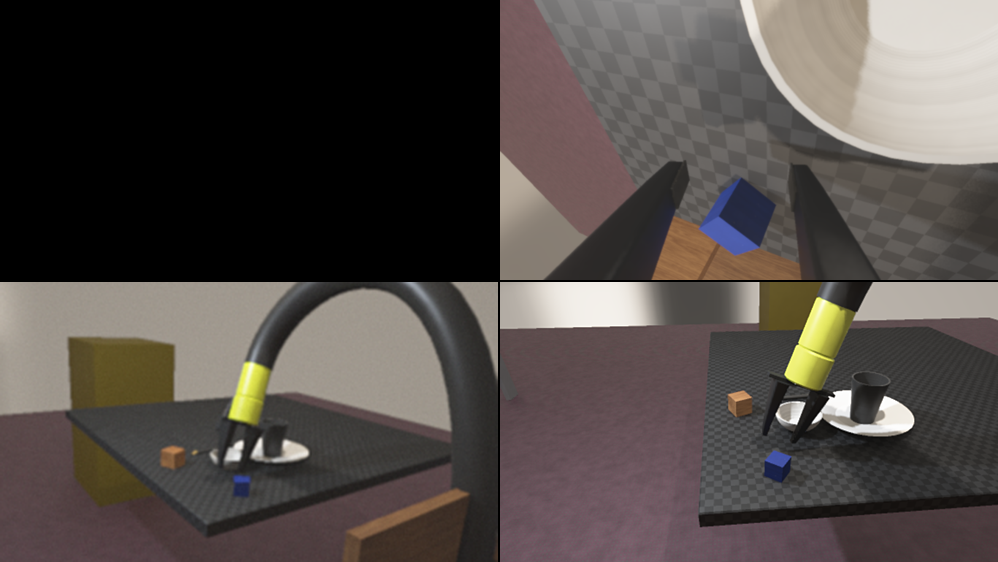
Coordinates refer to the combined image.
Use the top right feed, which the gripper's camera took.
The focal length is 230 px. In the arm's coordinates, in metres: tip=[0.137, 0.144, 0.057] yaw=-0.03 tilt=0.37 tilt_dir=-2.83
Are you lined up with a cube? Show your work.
Cube: pixel (739, 218)
Going straight down, the gripper lands at: (760, 136)
Gap right in the image ≈ -0.003 m
Gap up in the image ≈ -0.046 m
Image right, in the arm's axes = (cos(yaw), sin(yaw)) = (cos(-0.03), sin(-0.03)) = (1.000, -0.030)
Image up, in the arm's axes = (-sin(yaw), cos(yaw)) = (0.030, 1.000)
Move = gap right × image right + gap up × image up = -0.003 × (1.000, -0.030) + (-0.046) × (0.030, 1.000) = (-0.004, -0.046) m
Target = tip + move = (0.137, 0.144) + (-0.004, -0.046) = (0.133, 0.098) m
Distance to move = √((-0.004)² + (-0.046)²) = 0.046 m
Lined up (within 0.02 m)? 0.046 ≥ 0.02, so no
